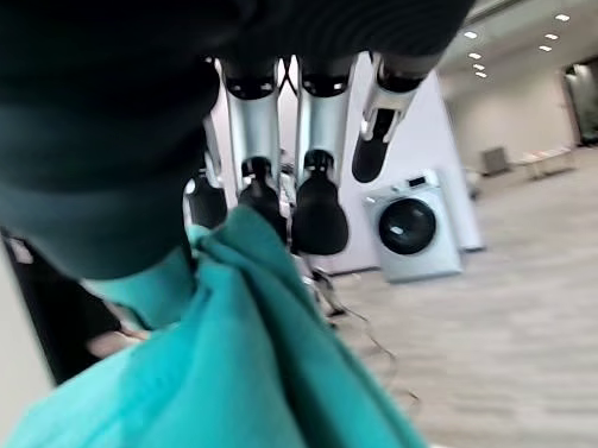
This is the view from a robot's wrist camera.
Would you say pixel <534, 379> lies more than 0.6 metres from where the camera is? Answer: Yes.
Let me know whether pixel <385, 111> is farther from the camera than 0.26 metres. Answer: No.
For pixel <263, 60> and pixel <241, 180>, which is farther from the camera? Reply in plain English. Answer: Farther: pixel <241, 180>
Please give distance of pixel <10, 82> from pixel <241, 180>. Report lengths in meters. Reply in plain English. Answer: About 0.081 metres, straight-line.
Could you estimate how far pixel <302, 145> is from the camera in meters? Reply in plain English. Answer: Looks like 0.126 metres.
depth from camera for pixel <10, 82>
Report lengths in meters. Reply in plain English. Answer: Depth: 0.045 metres.
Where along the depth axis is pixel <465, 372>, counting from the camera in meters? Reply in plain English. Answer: I'd say 1.426 metres.
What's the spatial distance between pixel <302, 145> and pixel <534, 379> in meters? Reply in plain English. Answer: 1.497 metres or so.
